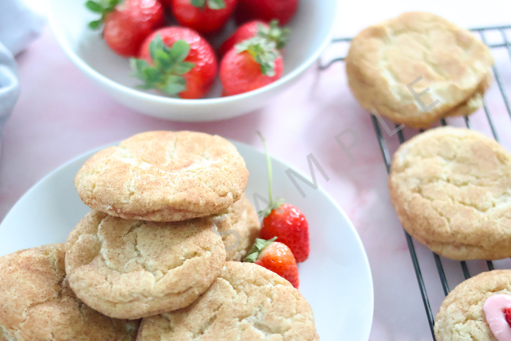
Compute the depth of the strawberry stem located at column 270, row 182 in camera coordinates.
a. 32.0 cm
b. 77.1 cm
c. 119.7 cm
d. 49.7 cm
a
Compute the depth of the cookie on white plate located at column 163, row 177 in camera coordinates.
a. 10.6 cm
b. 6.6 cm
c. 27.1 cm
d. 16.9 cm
c
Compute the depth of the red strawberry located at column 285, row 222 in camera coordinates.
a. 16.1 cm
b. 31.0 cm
b
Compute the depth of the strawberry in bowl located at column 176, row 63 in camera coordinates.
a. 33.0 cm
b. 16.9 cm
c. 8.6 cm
a
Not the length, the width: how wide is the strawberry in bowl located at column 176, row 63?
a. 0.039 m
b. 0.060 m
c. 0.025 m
a
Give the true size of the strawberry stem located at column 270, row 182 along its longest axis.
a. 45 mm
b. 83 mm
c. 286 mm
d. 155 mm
a
